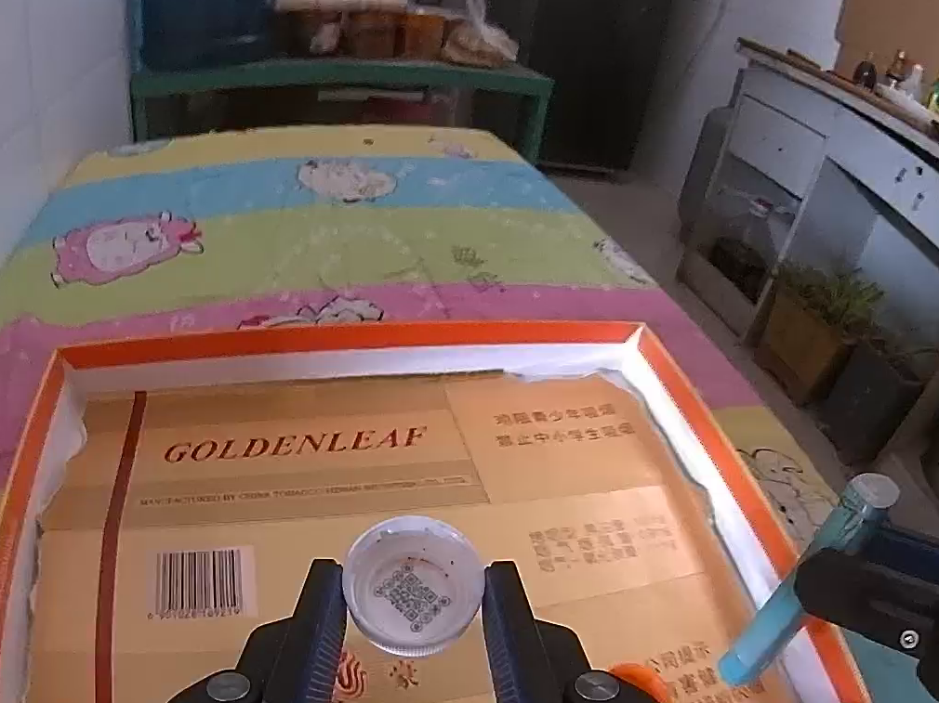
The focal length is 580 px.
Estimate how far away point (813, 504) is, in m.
0.259
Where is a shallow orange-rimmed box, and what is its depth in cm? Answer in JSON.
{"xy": [824, 678], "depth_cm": 16.8}
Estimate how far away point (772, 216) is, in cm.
125.7
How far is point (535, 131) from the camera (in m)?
1.068
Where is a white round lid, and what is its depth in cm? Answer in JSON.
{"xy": [416, 578], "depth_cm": 12.3}
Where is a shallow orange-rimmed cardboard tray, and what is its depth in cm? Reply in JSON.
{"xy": [183, 477], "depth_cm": 22.0}
